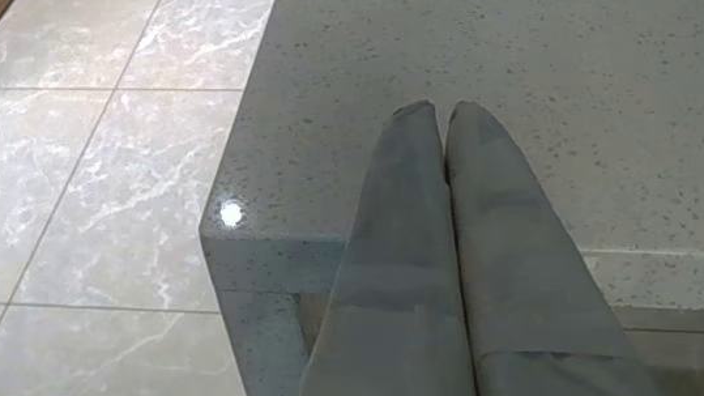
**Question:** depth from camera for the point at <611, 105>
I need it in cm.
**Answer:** approximately 43.6cm

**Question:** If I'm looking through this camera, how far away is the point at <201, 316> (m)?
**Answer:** approximately 1.432m

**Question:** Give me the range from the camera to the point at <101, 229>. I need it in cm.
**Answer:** approximately 160.3cm

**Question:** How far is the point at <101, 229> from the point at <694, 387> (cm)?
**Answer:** approximately 106.4cm

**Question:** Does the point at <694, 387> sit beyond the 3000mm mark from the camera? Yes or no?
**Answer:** no

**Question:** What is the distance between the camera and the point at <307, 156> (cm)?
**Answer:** approximately 42.1cm

